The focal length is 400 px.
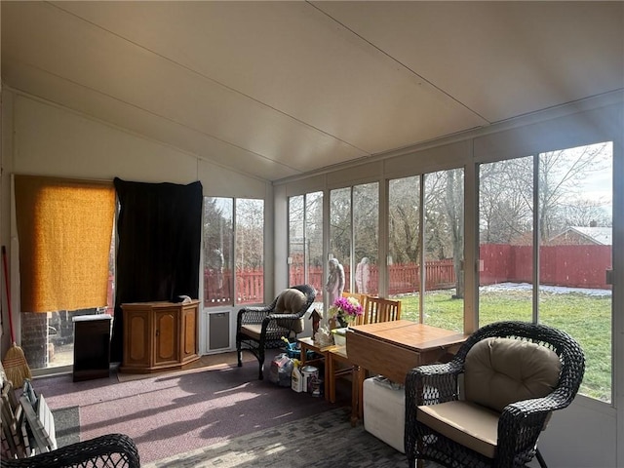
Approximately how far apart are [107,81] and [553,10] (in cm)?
323

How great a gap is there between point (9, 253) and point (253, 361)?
2.78 meters

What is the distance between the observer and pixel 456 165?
311 cm

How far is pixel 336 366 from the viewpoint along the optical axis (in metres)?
4.04

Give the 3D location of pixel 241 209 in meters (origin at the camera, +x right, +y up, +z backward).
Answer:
(-0.94, 0.33, -5.37)

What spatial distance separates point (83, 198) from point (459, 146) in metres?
3.84

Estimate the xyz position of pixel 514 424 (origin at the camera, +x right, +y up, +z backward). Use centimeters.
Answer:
(90, -84, -178)

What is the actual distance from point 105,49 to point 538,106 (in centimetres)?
290

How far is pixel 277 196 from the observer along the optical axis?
5547mm

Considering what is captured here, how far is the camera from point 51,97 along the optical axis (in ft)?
13.4

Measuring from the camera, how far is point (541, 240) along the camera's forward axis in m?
2.58

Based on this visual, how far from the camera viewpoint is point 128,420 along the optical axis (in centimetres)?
317

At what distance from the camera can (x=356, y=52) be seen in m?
2.28

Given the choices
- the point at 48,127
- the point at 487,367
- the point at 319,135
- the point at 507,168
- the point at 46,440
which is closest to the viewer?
the point at 46,440

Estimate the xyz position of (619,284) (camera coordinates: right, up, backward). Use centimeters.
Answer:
(167, -27, -218)

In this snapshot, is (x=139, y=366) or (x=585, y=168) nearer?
(x=585, y=168)

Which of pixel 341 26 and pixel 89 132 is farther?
pixel 89 132

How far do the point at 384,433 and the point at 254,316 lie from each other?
2.33 metres

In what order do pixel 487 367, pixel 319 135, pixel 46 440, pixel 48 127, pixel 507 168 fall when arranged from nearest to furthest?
pixel 46 440 < pixel 487 367 < pixel 507 168 < pixel 319 135 < pixel 48 127

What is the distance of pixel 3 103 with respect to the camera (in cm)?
400

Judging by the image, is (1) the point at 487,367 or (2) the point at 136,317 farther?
(2) the point at 136,317

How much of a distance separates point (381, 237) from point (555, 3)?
2.42 metres

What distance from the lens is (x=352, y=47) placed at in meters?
2.24
